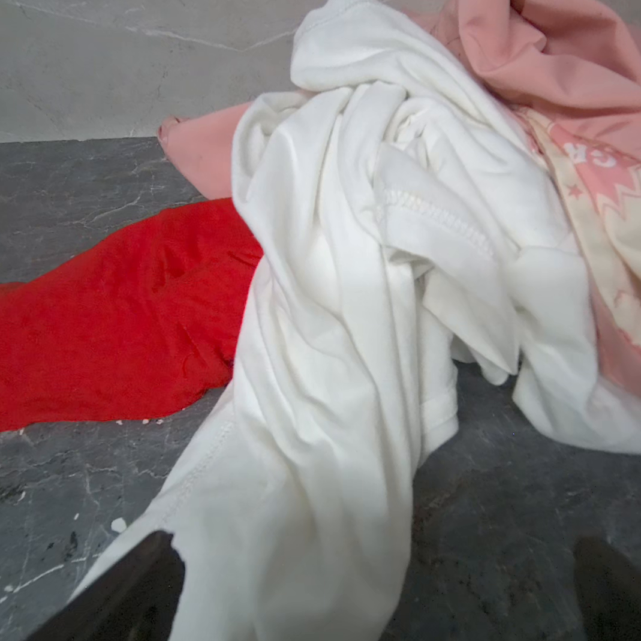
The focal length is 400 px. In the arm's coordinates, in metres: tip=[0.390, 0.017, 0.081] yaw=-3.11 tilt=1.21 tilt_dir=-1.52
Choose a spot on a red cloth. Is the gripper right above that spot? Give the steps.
Red cloth: pixel (107, 341)
Where the gripper would land: (379, 592)
Offset right in the image ≈ -0.141 m
Offset up in the image ≈ 0.109 m
Image right, in the arm's axes = (cos(yaw), sin(yaw)) = (cos(-3.11), sin(-3.11)) = (-1.000, -0.032)
Image up, in the arm's axes = (-sin(yaw), cos(yaw)) = (0.032, -1.000)
Move = offset right × image right + offset up × image up = -0.141 × (-1.000, -0.032) + 0.109 × (0.032, -1.000) = (0.144, -0.104) m
New position = tip + move = (0.390, 0.017) + (0.144, -0.104) = (0.534, -0.087) m
Distance to move = √(0.144² + (-0.104)²) = 0.178 m
Lined up (within 0.02 m)? 0.178 ≥ 0.02, so no
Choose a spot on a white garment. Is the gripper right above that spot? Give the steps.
White garment: pixel (398, 204)
Where the gripper would land: (379, 592)
Offset right in the image ≈ 0.010 m
Offset up in the image ≈ 0.090 m
Image right, in the arm's axes = (cos(yaw), sin(yaw)) = (cos(-3.11), sin(-3.11)) = (-1.000, -0.032)
Image up, in the arm's axes = (-sin(yaw), cos(yaw)) = (0.032, -1.000)
Move = offset right × image right + offset up × image up = 0.010 × (-1.000, -0.032) + 0.090 × (0.032, -1.000) = (-0.007, -0.090) m
New position = tip + move = (0.390, 0.017) + (-0.007, -0.090) = (0.383, -0.073) m
Distance to move = √((-0.007)² + (-0.090)²) = 0.090 m
Lined up (within 0.02 m)? 0.090 ≥ 0.02, so no
